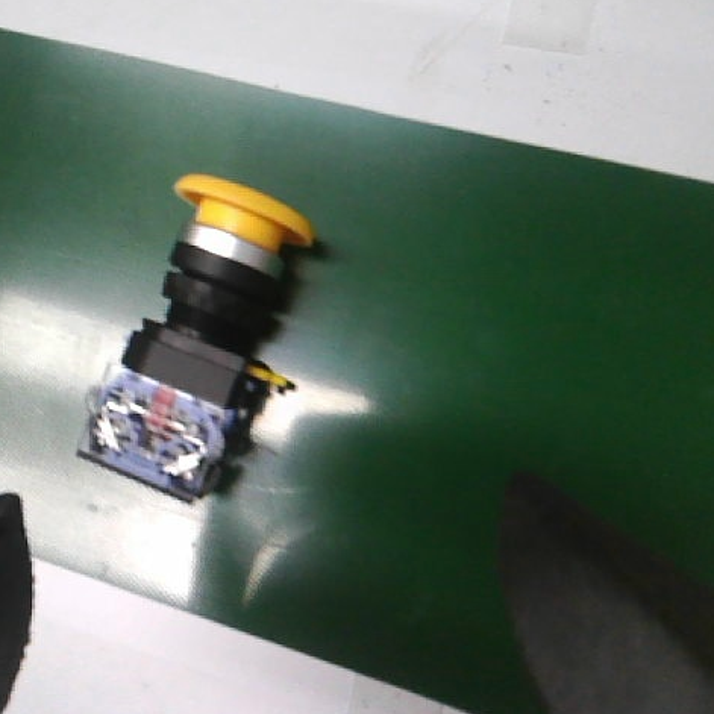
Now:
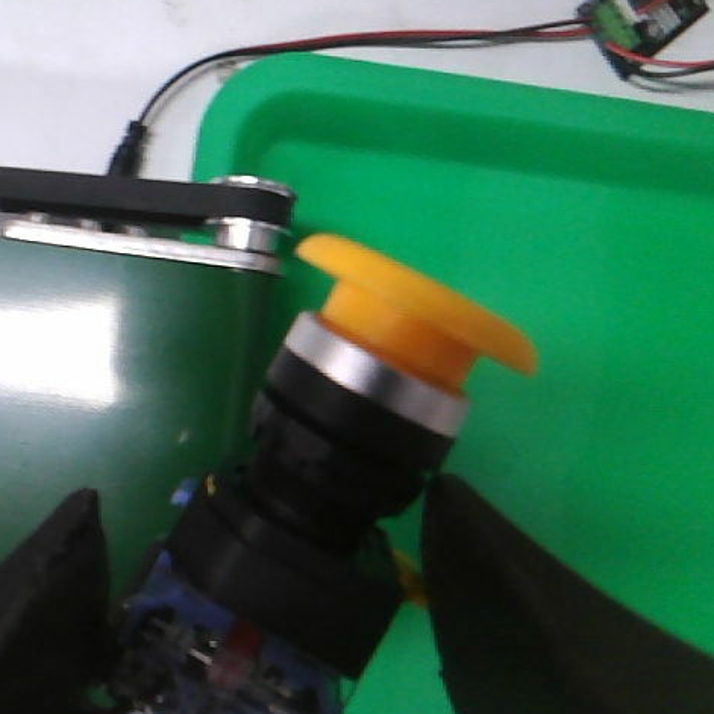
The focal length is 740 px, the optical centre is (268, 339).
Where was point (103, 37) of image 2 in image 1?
out of view
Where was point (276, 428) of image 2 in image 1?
moved
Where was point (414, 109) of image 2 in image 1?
out of view
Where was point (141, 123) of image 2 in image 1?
out of view
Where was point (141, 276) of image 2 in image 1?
out of view
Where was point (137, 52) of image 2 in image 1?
out of view
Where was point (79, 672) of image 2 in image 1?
on the gripper
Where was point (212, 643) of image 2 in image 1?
moved
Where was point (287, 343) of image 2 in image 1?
moved
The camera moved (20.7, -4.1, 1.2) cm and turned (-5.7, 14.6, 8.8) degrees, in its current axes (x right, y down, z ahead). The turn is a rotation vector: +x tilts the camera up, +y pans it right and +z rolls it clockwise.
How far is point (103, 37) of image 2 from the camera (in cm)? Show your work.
In image 1: out of view, so can't triangulate
Estimated depth ~ 27.5 cm
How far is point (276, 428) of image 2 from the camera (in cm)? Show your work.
In image 1: it moved, so can't triangulate
Estimated depth ~ 10.6 cm
